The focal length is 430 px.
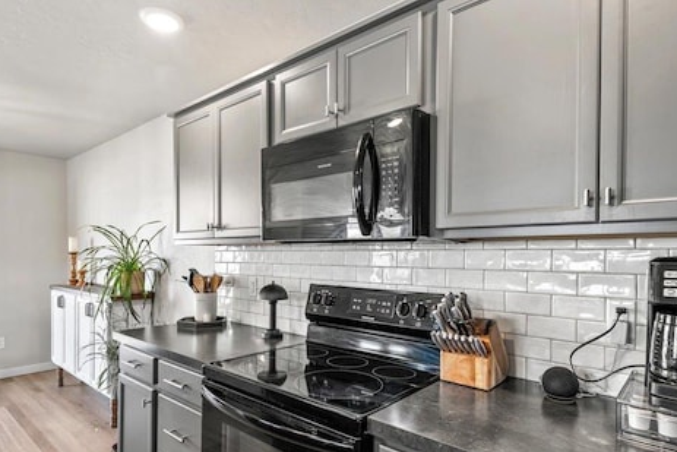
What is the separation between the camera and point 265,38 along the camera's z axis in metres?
2.21

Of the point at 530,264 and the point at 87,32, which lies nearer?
the point at 530,264

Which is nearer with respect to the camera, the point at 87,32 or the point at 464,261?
the point at 464,261

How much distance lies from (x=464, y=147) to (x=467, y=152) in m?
0.02

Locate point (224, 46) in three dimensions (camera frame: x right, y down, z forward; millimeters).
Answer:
(-597, -927, 2278)

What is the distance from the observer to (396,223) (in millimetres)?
1491

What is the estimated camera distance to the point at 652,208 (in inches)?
43.7

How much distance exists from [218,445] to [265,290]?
81 cm

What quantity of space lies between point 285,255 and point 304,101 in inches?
34.9

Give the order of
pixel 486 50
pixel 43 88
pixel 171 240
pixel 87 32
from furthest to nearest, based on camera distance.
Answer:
pixel 171 240 > pixel 43 88 > pixel 87 32 > pixel 486 50

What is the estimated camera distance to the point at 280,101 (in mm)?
2020

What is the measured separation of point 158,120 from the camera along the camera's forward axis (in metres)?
3.51

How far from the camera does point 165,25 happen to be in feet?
6.72

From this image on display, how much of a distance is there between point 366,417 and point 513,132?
3.10 feet

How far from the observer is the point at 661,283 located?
1.07m

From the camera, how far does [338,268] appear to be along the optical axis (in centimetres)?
216

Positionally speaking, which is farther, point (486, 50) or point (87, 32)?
point (87, 32)

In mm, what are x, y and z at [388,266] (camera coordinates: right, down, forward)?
(222, 191, 1956)

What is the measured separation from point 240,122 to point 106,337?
211 cm

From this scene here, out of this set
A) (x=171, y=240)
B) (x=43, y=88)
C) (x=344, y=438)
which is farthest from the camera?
(x=171, y=240)

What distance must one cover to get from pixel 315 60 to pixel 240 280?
4.64ft

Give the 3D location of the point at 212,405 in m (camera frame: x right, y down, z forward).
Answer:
(-0.49, 0.71, 1.62)

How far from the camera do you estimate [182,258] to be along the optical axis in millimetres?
3214
